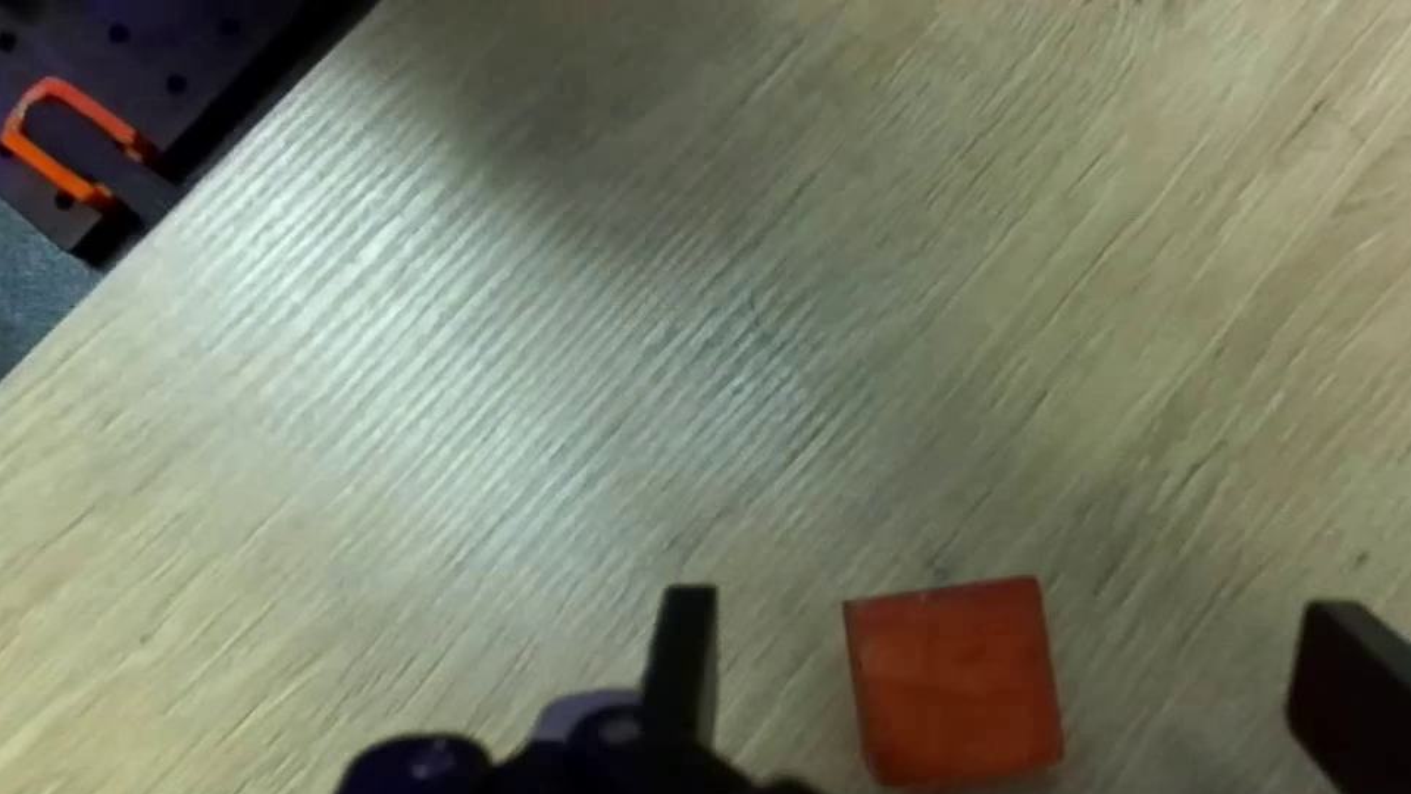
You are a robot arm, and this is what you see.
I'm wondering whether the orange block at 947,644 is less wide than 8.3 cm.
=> yes
